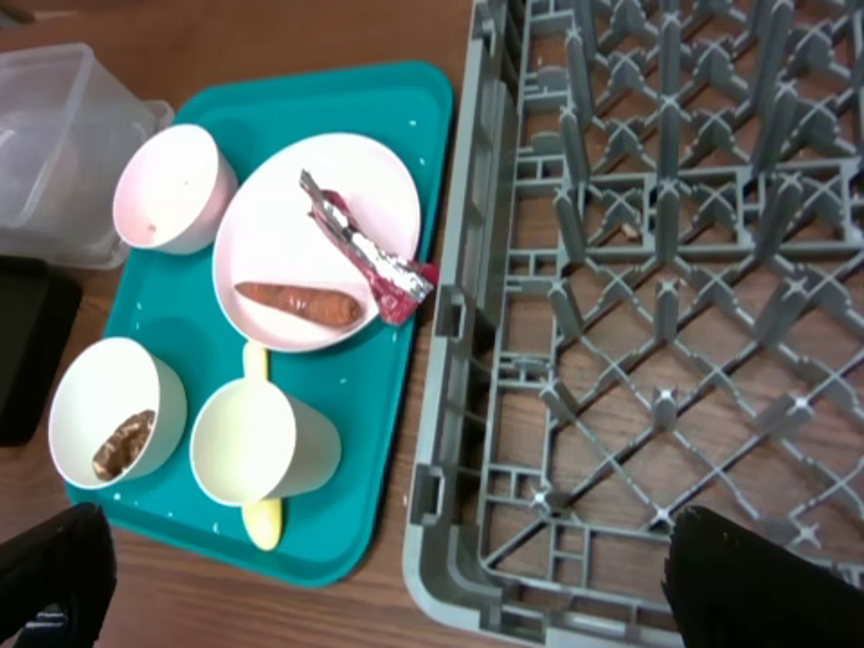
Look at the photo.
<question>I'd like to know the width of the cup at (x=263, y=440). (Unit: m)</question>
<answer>0.09 m</answer>
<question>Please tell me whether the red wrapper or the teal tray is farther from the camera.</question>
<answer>The teal tray</answer>
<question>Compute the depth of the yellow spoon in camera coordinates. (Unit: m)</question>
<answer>0.42 m</answer>
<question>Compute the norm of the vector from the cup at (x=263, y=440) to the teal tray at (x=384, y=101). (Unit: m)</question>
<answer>0.30 m</answer>
